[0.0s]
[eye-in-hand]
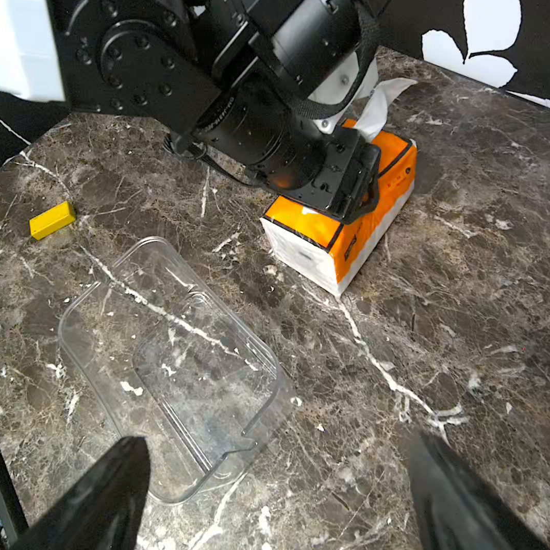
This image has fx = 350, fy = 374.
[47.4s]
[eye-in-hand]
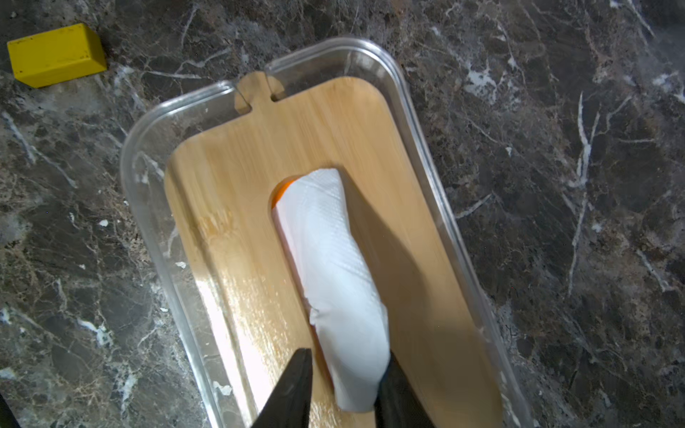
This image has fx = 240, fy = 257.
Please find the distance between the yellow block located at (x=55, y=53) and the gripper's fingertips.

11.5 in.

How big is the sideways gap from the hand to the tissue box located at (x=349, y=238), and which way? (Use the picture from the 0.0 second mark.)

Right: 2.7 in.

